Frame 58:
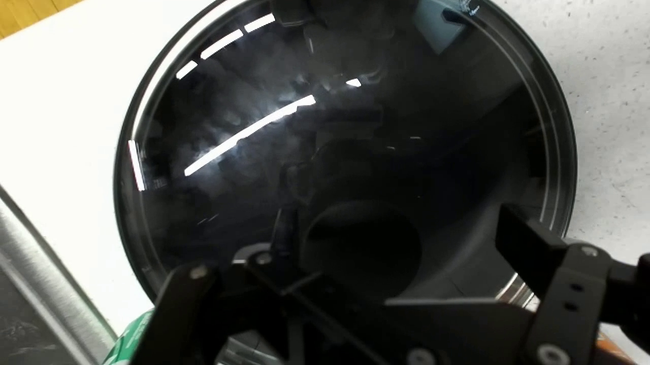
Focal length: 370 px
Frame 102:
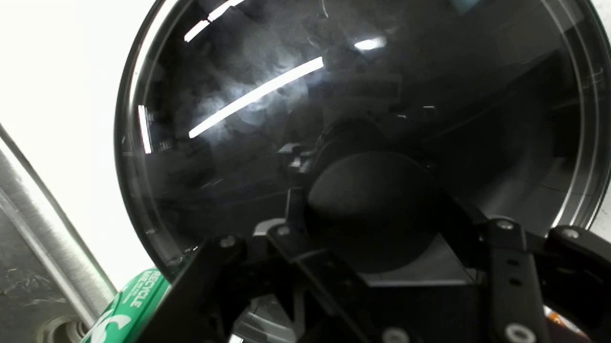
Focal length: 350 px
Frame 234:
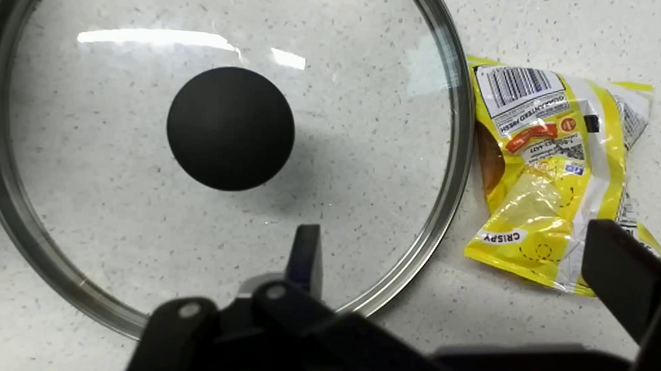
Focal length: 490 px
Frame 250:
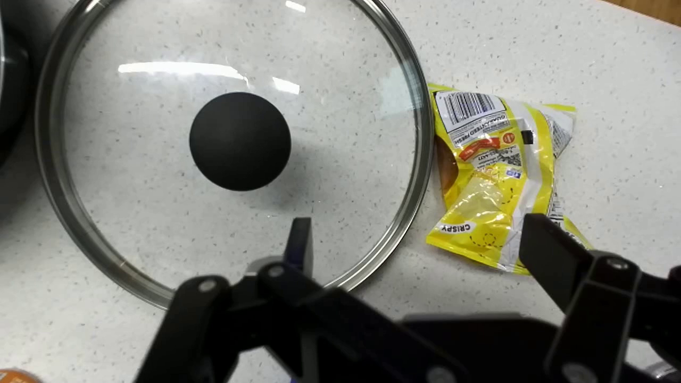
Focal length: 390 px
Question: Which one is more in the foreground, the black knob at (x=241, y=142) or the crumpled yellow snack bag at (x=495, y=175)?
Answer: The black knob is in front.

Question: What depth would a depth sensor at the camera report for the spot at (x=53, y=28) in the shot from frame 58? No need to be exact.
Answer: It's about 247 mm away.

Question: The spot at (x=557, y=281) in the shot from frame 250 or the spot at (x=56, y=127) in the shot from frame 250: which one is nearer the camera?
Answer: the spot at (x=557, y=281) in the shot from frame 250

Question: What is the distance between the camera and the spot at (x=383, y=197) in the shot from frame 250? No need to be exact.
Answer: Depth: 315 mm.

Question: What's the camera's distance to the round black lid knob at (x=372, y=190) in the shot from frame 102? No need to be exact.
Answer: Its depth is about 149 mm.

